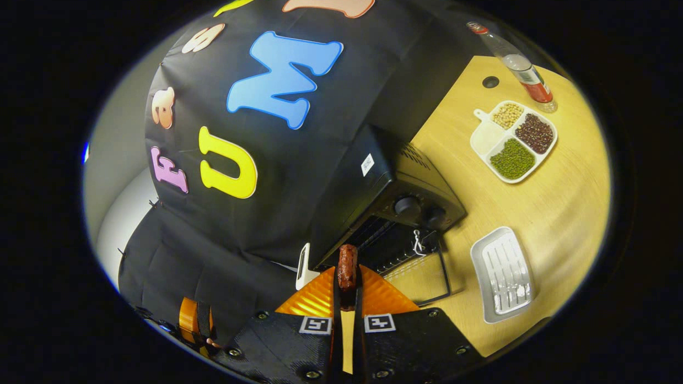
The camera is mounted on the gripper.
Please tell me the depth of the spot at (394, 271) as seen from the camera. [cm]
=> 38.4 cm
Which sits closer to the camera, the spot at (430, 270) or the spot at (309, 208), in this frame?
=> The spot at (430, 270)
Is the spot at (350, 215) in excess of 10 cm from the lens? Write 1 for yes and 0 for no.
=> 1
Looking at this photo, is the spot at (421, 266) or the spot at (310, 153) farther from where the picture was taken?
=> The spot at (310, 153)
